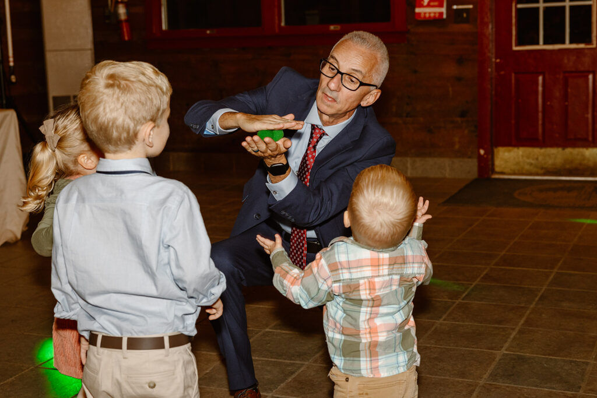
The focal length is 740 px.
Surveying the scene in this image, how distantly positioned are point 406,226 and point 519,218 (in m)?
4.03

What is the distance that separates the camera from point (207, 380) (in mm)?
3111

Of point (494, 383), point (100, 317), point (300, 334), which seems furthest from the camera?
point (300, 334)

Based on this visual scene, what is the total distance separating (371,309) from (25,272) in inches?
131

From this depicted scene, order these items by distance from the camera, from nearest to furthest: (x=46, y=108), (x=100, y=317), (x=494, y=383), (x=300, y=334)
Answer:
(x=100, y=317) → (x=494, y=383) → (x=300, y=334) → (x=46, y=108)

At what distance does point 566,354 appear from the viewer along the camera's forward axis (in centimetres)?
326

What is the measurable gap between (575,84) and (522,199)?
144 cm

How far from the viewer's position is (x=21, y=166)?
18.1 ft

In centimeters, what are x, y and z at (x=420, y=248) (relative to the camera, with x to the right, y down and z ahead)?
(35, 14, 214)

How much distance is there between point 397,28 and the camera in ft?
24.0

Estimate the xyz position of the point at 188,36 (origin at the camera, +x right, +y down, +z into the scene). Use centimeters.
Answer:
(-120, -178, 815)

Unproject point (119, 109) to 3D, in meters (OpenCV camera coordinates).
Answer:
(-0.43, -0.21, 1.78)

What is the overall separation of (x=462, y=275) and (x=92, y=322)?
2933mm

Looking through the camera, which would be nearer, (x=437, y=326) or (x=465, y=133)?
(x=437, y=326)

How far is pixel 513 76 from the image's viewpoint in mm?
7328

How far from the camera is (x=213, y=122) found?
2932mm

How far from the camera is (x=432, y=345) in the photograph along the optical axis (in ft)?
11.2

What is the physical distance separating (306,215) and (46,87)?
696 cm

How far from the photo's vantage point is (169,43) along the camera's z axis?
831cm

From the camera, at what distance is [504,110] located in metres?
7.42

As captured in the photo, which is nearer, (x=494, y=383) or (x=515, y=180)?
(x=494, y=383)

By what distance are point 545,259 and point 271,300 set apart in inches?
71.5

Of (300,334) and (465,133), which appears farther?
(465,133)
